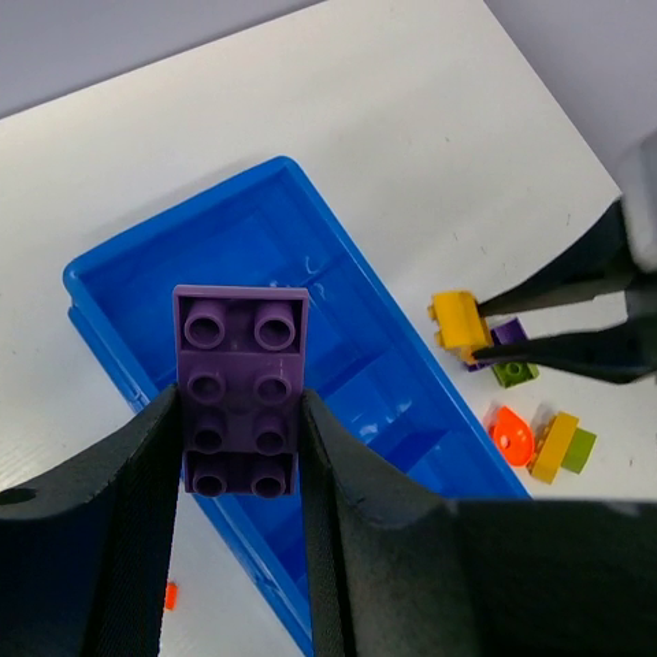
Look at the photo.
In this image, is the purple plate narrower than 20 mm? No.
